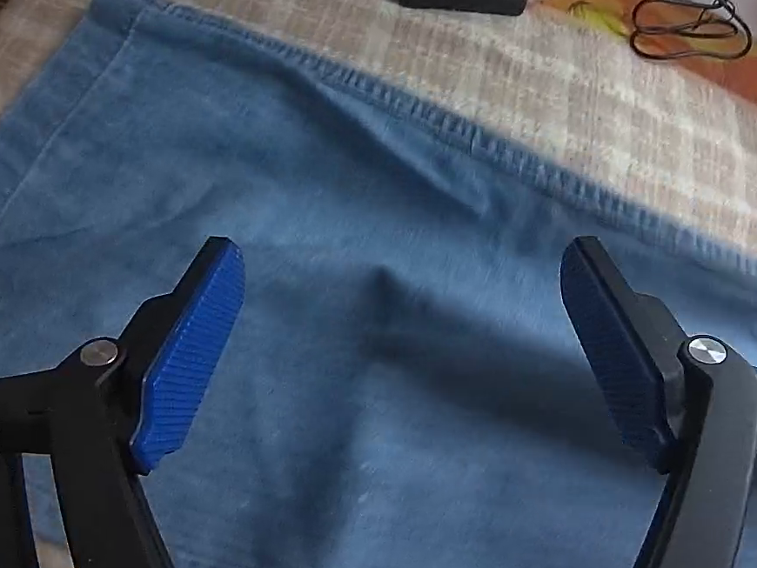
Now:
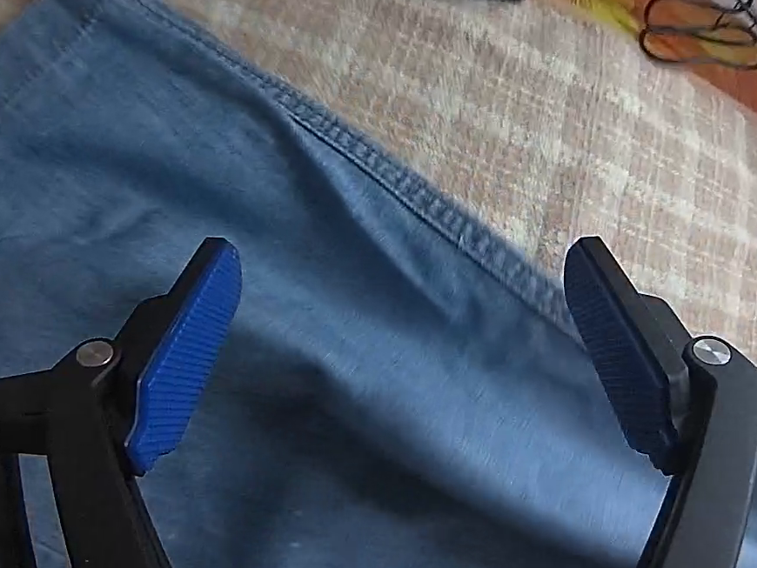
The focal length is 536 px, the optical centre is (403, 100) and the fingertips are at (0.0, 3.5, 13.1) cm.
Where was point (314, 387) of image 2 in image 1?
[371, 340]
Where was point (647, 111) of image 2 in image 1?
[642, 101]
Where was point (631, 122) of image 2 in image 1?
[628, 111]
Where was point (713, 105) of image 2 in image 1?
[703, 94]
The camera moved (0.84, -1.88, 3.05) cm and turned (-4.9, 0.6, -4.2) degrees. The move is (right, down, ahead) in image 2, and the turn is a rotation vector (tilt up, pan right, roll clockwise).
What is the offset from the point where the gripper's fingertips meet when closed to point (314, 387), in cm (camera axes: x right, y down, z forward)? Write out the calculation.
Match in image 1: (371, 340)
Lens distortion: too large to triangulate
Estimated depth ≈ 14.2 cm
Right of the camera ≈ -2.7 cm
Down from the camera ≈ 8.6 cm
From the fingertips = (right, down, depth) - fingertips = (-2.7, 8.6, 14.2) - (0.0, 3.5, 13.1) = (-2.7, 5.1, 1.1) cm
Would the fingertips close on that exact spot? no
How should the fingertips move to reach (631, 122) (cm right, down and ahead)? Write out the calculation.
Match in image 1: (628, 111)
Lens distortion: small
With the camera's turn undone = (628, 111) rotated by (4.9, -0.6, 4.2) degrees = (622, 81)
Disparity in y = 81 - 122 = -41 px
Pixels from centre = 81 - 100 = -19 px
Depth = (focal length × move down - pixels from centre × move ahead) / disparity = (536 × (-1.88) - (-19) × 3.05) / (-41) = (-1007.68 - (-57.95)) / (-41) = -949.73 / (-41) = 23.2 cm
Right of the camera ≈ 10.5 cm
Down from the camera ≈ 1.0 cm
From the fingertips = (right, down, depth) - fingertips = (10.5, 1.0, 23.2) - (0.0, 3.5, 13.1) = (10.5, -2.5, 10.1) cm
Would the fingertips close on that exact spot? no
